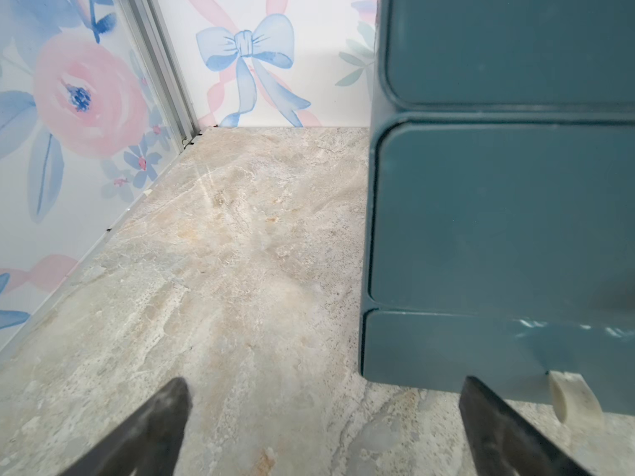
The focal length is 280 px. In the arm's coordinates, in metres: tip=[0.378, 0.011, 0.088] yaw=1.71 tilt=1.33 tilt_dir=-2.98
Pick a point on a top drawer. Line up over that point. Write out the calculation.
Top drawer: at (489, 38)
Where the gripper would land: (335, 451)
Error right in the image ≈ 0.042 m
Error up in the image ≈ 0.036 m
Image right, in the arm's axes = (cos(yaw), sin(yaw)) = (cos(1.71), sin(1.71)) = (-0.139, 0.990)
Image up, in the arm's axes = (-sin(yaw), cos(yaw)) = (-0.990, -0.139)
Move = error right · image right + error up · image up = 0.042 · (-0.139, 0.990) + 0.036 · (-0.990, -0.139) = (-0.041, 0.037) m
New position = tip + move = (0.378, 0.011) + (-0.041, 0.037) = (0.337, 0.048) m
Distance to move = √((-0.041)² + 0.037²) = 0.055 m
Lined up already (within 0.02 m)? 0.055 ≥ 0.02, so no
